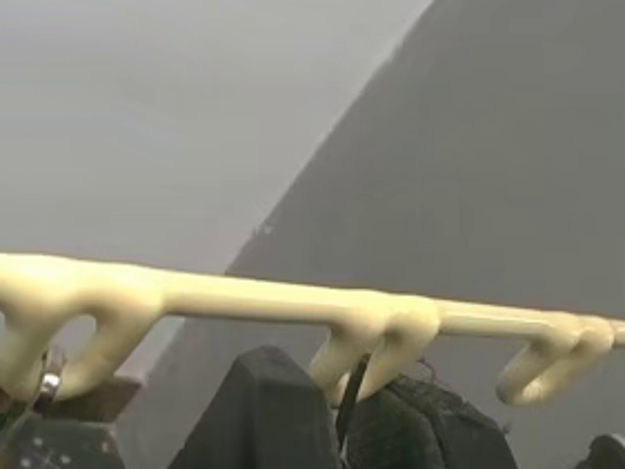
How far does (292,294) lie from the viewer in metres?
0.087

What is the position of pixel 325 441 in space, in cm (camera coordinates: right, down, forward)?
(0.1, 1.8, 7.4)

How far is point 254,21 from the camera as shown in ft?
2.094

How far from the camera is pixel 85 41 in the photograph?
58.3 cm

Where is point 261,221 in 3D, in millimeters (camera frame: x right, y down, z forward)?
(-47, -10, 807)

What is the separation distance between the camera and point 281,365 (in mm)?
86

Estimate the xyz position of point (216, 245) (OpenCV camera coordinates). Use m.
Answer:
(-0.087, 0.012, 0.802)

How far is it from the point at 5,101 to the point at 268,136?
220 millimetres

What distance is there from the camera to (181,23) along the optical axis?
0.606m

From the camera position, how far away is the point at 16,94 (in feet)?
1.945

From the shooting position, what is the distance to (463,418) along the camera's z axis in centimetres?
8.1

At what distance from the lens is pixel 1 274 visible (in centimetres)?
7.6

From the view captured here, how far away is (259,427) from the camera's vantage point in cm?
7.4
